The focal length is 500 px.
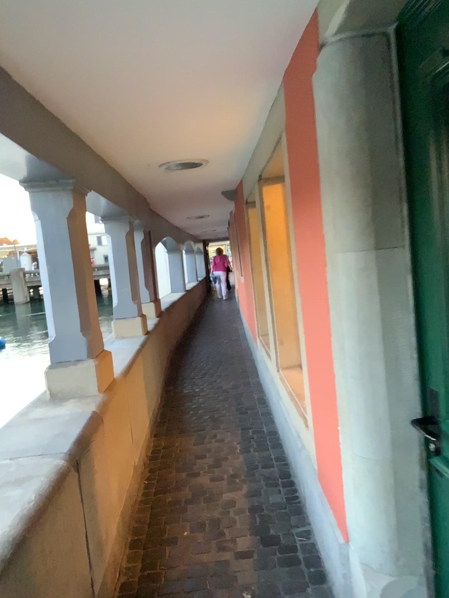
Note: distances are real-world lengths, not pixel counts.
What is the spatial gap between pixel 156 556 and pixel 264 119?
87.9 inches

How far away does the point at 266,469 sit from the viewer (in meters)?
3.11

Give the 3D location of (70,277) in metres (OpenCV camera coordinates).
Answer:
(-0.81, -0.08, 2.65)

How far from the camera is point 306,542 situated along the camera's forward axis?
2324 millimetres

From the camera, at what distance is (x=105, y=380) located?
267cm

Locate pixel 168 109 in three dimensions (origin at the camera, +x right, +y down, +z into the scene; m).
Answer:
(-0.25, -0.84, 2.30)

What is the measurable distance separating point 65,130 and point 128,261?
7.61ft

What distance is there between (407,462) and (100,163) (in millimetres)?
2564

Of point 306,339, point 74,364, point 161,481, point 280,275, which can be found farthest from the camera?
point 280,275

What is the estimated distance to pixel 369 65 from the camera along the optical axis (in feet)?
4.56

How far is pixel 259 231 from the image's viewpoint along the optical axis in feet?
11.9

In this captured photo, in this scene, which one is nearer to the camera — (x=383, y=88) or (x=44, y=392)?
(x=383, y=88)

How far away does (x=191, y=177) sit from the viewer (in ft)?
14.4

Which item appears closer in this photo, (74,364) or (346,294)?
(346,294)

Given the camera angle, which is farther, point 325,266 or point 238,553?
point 238,553

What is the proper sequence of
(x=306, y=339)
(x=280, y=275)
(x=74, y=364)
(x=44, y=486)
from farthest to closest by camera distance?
(x=280, y=275), (x=74, y=364), (x=306, y=339), (x=44, y=486)

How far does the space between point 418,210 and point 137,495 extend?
234 cm

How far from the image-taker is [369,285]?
146cm

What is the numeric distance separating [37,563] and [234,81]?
71.3 inches

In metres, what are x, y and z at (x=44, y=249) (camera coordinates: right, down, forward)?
(-0.93, -0.22, 2.59)

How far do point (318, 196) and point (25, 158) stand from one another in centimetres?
116

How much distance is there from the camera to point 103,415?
2662 millimetres

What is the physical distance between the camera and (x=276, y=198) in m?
3.38
